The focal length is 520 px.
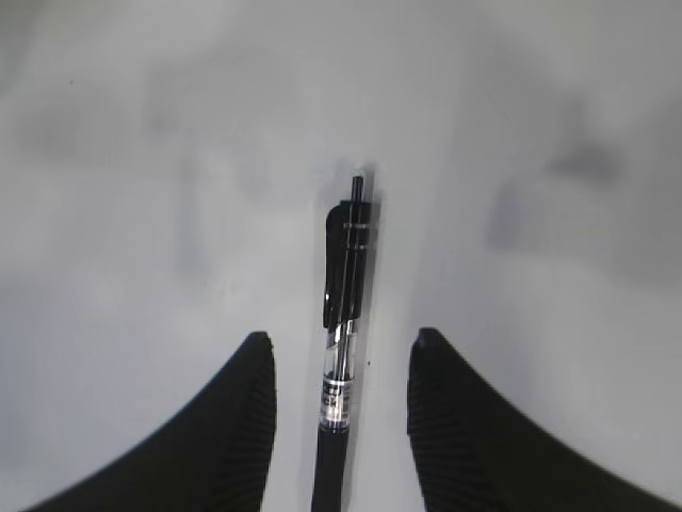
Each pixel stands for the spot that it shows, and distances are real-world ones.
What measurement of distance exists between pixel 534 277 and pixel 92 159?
0.594 ft

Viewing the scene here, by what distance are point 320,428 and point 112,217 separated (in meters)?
0.121

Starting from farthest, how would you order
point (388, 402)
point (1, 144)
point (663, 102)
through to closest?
point (1, 144) → point (388, 402) → point (663, 102)

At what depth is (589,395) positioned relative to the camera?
0.604 ft

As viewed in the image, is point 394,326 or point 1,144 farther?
point 1,144

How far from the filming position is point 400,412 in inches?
7.88

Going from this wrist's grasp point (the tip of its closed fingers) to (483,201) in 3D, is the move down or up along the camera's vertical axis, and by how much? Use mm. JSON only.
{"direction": "up", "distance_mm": 38}

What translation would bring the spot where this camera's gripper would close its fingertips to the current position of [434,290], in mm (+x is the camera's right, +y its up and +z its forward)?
(35, 5, 71)

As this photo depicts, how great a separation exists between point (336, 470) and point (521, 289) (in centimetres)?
9.8

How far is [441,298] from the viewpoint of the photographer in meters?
0.192

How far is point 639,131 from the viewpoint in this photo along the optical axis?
6.80 inches

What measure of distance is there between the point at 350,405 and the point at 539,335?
0.074 metres

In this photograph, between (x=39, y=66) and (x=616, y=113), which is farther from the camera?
(x=39, y=66)

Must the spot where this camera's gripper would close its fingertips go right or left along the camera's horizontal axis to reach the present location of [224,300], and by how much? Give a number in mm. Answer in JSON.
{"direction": "left", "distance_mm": 47}

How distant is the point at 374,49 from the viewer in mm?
188

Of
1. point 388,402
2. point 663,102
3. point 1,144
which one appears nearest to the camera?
point 663,102

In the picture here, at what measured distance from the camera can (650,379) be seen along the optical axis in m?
0.179

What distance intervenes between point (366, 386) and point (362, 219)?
6.6 cm

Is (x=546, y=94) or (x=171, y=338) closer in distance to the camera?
(x=546, y=94)

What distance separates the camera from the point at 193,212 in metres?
0.211

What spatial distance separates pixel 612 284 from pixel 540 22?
0.091 m

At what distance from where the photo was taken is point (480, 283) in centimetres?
18.9

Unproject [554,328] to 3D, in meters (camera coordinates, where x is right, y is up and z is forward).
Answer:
(0.074, -0.032, 0.184)

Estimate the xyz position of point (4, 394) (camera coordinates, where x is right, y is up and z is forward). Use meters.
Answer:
(-0.156, -0.073, 0.244)

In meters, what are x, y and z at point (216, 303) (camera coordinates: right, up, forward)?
(-0.051, -0.027, 0.213)

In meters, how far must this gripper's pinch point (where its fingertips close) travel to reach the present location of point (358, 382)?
0.088

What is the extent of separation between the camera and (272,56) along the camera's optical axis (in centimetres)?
19.7
